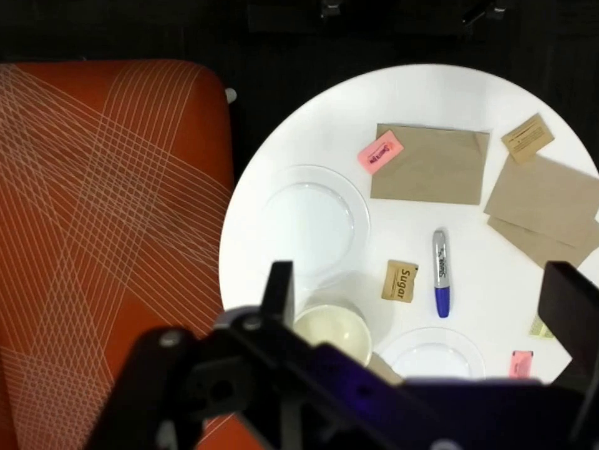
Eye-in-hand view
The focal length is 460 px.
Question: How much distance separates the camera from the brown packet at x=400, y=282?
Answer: The brown packet at x=400, y=282 lies at roughly 68.8 cm from the camera.

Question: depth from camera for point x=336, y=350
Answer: The estimated depth of point x=336, y=350 from the camera is 9.8 cm.

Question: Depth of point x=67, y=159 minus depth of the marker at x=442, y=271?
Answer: Compared with the marker at x=442, y=271, point x=67, y=159 is farther from the lens by 25.8 cm.

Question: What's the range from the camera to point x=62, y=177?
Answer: Point x=62, y=177 is at a depth of 93.3 cm.

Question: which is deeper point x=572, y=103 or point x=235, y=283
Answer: Between point x=572, y=103 and point x=235, y=283, the more distant from the lens is point x=572, y=103.

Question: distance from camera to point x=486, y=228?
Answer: From where the picture was taken, point x=486, y=228 is about 67.0 cm away.

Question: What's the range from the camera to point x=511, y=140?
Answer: Point x=511, y=140 appears at a camera distance of 63.2 cm.

